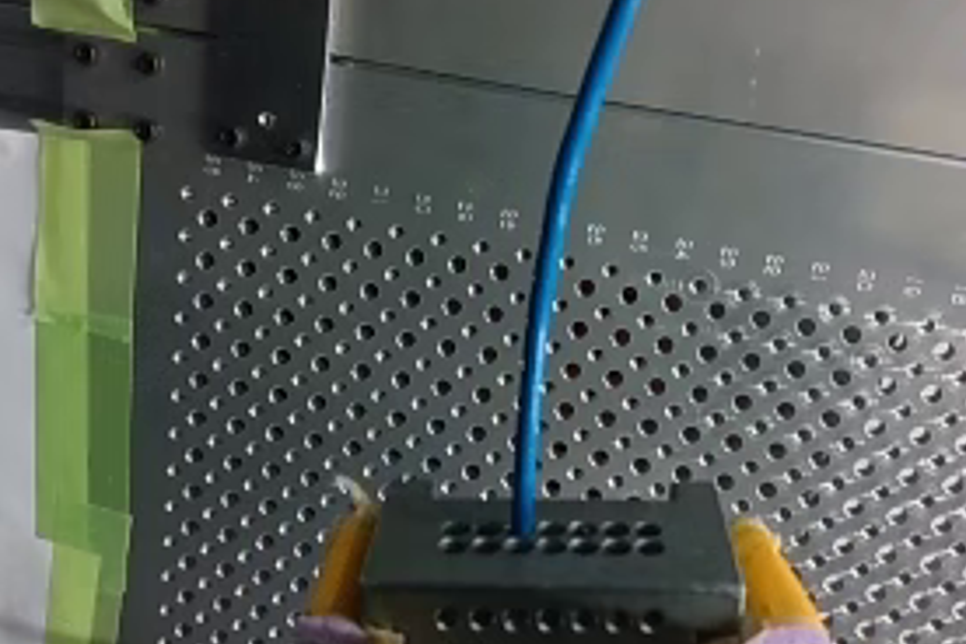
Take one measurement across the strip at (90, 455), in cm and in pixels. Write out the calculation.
Physical span ~ 4.7 cm
Opposite edges: (41, 454), (128, 457)
Span in the image = sqrt((128 - 41)**2 + (457 - 454)**2) = 87 px
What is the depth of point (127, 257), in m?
0.504
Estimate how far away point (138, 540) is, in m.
0.549
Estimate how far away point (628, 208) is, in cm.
46.5
